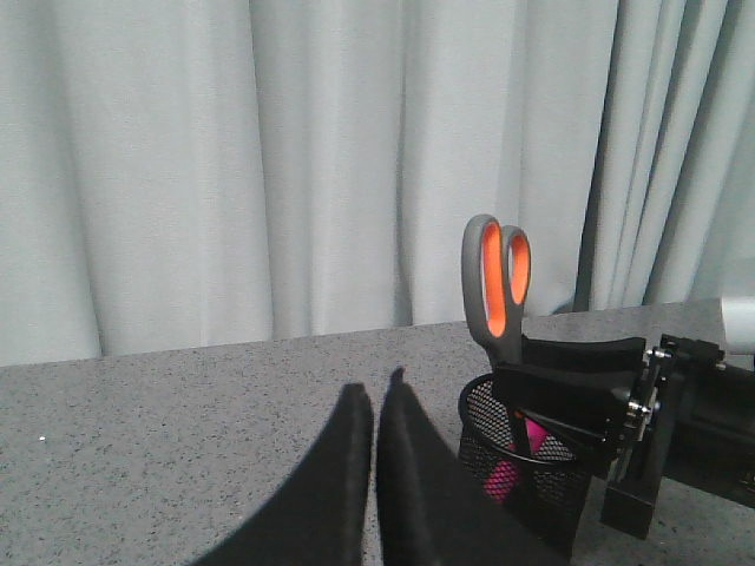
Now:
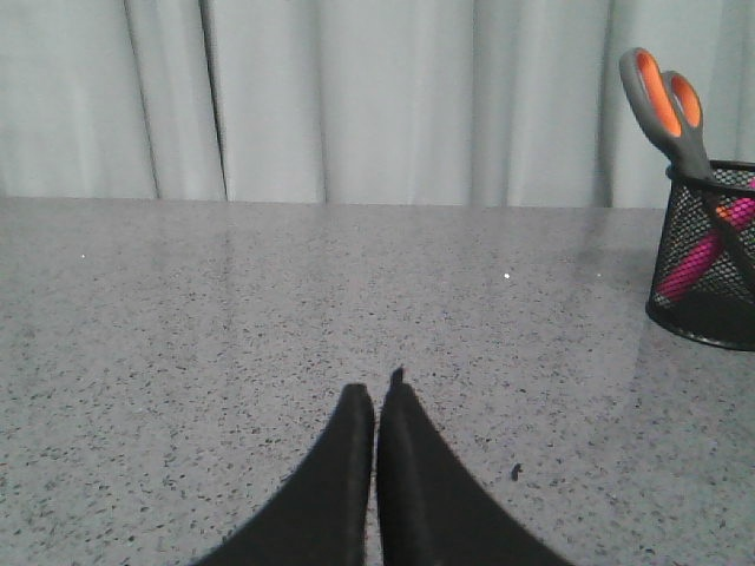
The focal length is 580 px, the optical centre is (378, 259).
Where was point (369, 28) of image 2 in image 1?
[140, 164]
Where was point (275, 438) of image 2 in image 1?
out of view
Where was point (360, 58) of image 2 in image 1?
[131, 195]
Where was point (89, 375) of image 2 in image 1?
out of view
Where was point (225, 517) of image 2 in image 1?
out of view
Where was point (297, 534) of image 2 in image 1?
on the gripper
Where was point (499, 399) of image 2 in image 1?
out of view
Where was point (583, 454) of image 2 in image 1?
out of view
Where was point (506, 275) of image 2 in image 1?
hidden
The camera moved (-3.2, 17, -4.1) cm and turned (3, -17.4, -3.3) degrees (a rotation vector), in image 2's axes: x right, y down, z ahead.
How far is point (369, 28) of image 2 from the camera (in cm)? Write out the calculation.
Match in image 1: (140, 164)
Lens distortion: small
Corrected for the turn = (140, 164) rotated by (-3, 17.4, 3.3) degrees = (334, 193)
Shift in y = 193 - 28 = 165 px
Pixels from centre = 193 - 259 = -66 px
Depth = (focal length · move down - pixels from centre · move ahead) / shift = (580 · 17 - (-66) · (-4.1)) / 165 = (9860 - 270.6) / 165 = 9589.4 / 165 = 58.1 cm
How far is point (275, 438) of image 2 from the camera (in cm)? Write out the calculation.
Match in image 1: out of view, so can't triangulate
Estimated depth ≈ 26.0 cm
